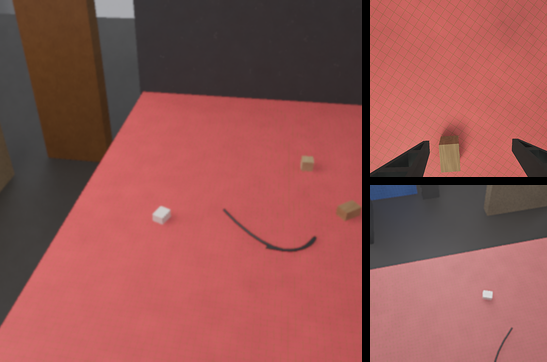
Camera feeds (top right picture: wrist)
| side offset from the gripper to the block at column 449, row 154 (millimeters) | 21 left |
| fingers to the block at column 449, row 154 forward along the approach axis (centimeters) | 6.9 |
